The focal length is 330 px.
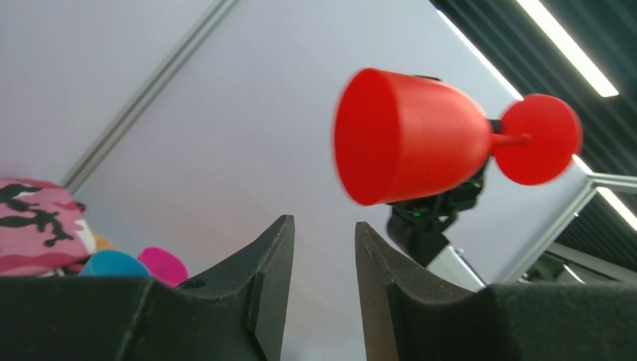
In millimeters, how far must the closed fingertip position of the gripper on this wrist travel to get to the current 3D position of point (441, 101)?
111

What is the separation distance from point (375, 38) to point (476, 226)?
562 millimetres

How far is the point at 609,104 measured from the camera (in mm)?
2151

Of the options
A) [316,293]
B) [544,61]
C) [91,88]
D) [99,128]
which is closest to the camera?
[91,88]

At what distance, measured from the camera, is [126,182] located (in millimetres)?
771

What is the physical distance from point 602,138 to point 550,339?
3.209 metres

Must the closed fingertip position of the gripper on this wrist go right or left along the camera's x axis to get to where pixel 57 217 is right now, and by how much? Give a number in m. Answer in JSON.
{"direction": "left", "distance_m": 0.444}

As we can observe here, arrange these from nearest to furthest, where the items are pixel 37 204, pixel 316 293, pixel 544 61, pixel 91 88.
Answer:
pixel 37 204 < pixel 91 88 < pixel 316 293 < pixel 544 61

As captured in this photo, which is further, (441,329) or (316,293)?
(316,293)

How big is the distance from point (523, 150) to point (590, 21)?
223.4 centimetres

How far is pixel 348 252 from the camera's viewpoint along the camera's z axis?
2.833 feet

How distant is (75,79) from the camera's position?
57.8 centimetres

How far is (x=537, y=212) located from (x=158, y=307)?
105.7cm

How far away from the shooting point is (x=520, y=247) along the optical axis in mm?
906

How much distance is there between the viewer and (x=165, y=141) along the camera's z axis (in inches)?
30.36

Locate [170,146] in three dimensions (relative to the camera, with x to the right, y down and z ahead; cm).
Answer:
(-37.0, -9.0, 77.4)

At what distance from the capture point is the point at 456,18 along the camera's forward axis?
2.538 meters

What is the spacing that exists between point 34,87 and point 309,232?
1.998ft

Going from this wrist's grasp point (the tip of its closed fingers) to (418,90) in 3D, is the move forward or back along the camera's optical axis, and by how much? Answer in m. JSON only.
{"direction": "forward", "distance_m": 0.041}

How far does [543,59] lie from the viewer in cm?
224.0

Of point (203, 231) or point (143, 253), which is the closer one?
point (143, 253)

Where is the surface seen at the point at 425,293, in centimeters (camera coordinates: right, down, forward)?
(2.1, 2.3, 6.6)

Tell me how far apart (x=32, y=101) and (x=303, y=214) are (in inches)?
22.45

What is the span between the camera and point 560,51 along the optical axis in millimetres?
2050

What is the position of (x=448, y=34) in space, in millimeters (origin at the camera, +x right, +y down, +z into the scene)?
(316, -377, 817)

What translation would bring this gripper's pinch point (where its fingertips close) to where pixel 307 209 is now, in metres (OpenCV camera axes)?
(-0.042, 0.047, 0.686)
